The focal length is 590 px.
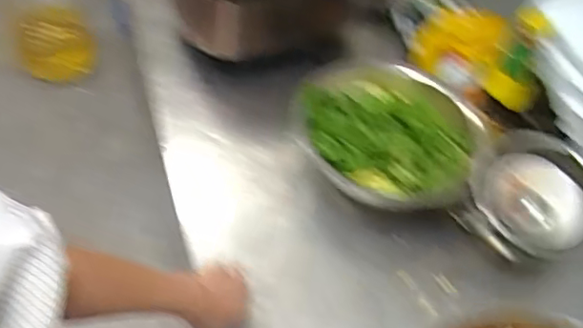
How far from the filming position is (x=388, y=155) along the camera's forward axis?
0.87 m

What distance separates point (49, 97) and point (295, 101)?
122.3 centimetres

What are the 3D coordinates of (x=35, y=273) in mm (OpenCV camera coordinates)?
(-184, 79, 423)

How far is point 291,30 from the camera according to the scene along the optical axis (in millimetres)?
1029

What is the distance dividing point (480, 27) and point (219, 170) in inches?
18.89

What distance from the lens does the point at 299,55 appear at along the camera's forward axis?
104.0 centimetres

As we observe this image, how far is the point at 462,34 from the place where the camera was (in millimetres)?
990

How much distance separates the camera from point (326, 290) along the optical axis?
0.84 meters

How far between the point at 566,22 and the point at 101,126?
1.38 m

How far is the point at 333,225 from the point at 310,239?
4.2cm

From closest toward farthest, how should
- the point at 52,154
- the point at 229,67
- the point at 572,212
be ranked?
the point at 572,212, the point at 229,67, the point at 52,154

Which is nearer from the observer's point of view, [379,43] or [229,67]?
[229,67]

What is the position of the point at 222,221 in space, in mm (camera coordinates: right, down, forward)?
(-104, 88, 896)

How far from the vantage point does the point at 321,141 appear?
910 millimetres

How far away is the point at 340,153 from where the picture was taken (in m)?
0.89

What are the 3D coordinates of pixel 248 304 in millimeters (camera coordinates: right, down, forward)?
(-59, 192, 803)

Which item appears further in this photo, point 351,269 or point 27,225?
point 351,269

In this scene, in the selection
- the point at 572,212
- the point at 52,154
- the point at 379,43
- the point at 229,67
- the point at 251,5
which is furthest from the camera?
the point at 52,154

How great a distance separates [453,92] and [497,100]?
0.258ft

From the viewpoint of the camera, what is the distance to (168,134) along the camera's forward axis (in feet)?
3.22

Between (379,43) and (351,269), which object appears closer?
(351,269)

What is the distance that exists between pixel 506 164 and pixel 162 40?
0.67 meters

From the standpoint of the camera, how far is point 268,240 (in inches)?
35.00
